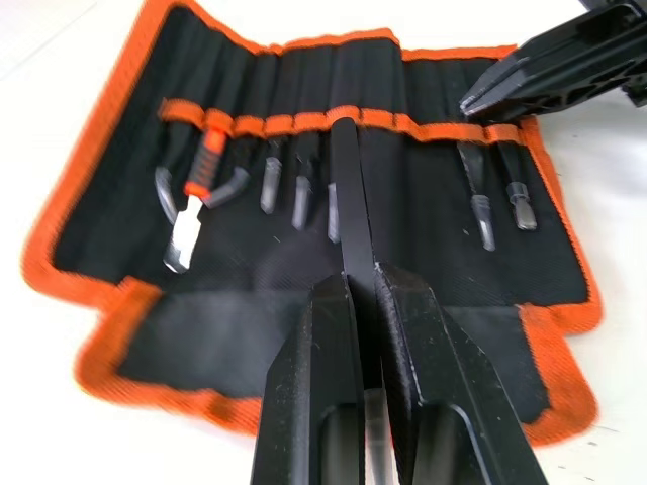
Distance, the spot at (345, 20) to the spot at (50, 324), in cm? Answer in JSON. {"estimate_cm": 21.9}
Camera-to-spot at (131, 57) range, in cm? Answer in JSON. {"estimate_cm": 18.4}
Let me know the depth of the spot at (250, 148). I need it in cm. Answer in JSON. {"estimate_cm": 18.4}
